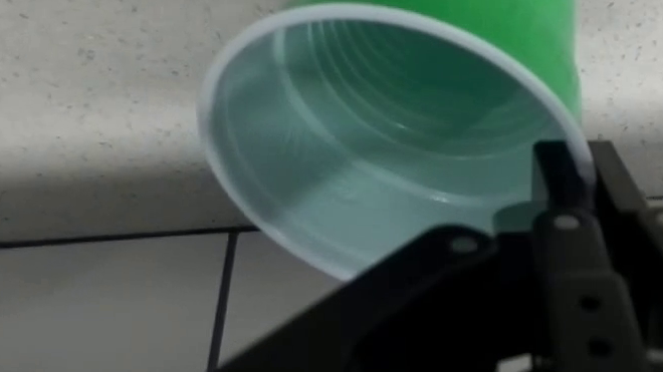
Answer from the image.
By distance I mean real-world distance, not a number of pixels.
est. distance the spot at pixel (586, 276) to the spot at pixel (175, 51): 26.4 cm
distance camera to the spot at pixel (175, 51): 33.4 cm
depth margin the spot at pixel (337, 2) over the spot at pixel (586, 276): 2.8 cm
